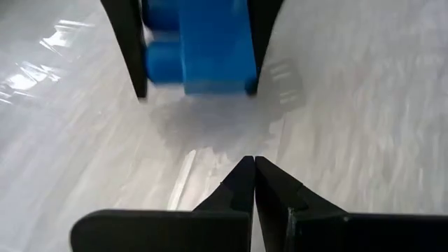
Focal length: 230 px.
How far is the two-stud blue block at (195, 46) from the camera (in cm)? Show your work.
Real span: about 5.4 cm
Edge pixels: (148, 46), (252, 46)
Span in the image = 252 - 148 = 104 px
Depth = focal length * real span / span in the image = 230 * 5.4 / 104 = 11.9 cm
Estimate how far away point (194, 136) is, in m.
0.158
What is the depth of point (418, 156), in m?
0.142
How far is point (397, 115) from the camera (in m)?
0.156
